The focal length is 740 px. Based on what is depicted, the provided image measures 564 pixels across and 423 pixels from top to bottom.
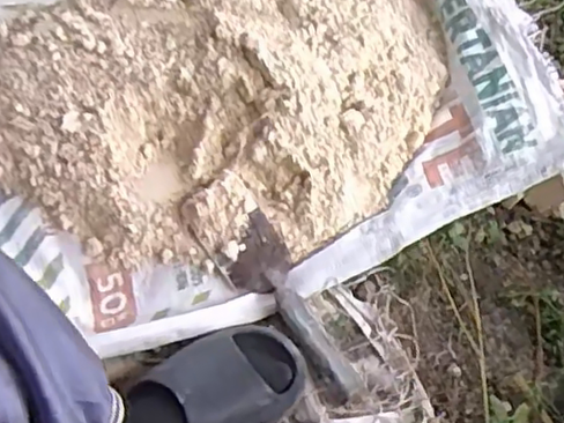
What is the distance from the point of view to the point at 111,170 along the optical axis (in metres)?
0.82

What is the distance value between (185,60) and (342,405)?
16.44 inches

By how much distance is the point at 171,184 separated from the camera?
2.713ft

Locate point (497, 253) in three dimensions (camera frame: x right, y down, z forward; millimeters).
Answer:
(238, 47, 794)

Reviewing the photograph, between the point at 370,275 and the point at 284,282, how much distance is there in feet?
0.29

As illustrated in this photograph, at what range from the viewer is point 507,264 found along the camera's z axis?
2.581 feet

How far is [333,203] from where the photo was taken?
797 millimetres

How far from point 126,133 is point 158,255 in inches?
5.45

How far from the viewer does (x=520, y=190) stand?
78.7cm

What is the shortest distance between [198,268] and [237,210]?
0.240 feet

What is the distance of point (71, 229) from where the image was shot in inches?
32.59

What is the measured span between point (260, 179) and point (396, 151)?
157 mm

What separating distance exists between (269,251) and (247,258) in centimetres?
2.4

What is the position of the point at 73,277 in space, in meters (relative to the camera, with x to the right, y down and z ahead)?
(-0.212, 0.071, 0.804)

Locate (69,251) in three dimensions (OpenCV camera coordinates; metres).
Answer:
(-0.219, 0.045, 0.823)

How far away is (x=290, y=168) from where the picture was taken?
80.6 cm

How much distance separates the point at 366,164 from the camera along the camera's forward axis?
82.4cm

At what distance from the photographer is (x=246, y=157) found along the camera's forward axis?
82.2 centimetres
